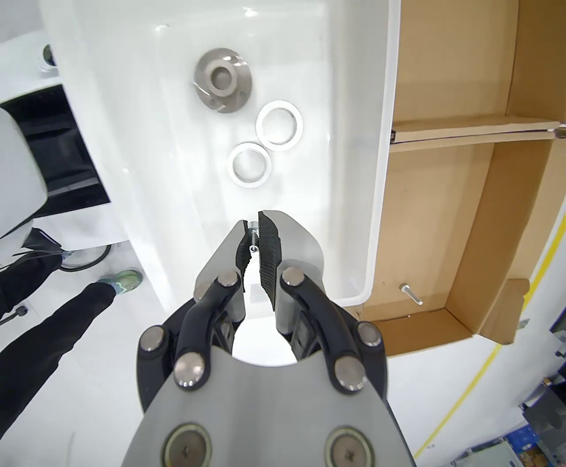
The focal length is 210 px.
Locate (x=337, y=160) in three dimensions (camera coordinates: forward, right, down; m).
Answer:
(0.246, 0.077, -0.077)

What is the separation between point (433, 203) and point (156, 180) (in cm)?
36.3

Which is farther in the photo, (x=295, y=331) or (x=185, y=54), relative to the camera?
(x=185, y=54)

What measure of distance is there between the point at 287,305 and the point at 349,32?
217mm

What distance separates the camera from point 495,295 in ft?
0.935

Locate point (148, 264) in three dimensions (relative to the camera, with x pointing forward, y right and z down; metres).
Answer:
(0.297, -0.172, 0.054)

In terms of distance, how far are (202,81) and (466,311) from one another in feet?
1.654

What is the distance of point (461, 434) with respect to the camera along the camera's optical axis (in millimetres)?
2744

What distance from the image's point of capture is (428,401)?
211.1cm

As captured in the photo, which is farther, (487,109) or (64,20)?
(487,109)

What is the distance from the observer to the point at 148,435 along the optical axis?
0.046 meters

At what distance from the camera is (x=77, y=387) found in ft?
5.258

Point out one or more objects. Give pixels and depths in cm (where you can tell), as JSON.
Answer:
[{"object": "white tray", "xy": [380, 132], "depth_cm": 15.0}, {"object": "metal flange", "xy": [223, 79], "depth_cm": 19.6}, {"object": "small threaded bolt", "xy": [253, 237]}]

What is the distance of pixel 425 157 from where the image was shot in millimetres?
254

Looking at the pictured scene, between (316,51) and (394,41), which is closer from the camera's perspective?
(394,41)

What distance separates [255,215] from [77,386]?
2.408m

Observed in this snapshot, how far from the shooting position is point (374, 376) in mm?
61

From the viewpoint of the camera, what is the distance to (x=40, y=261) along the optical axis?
0.926m
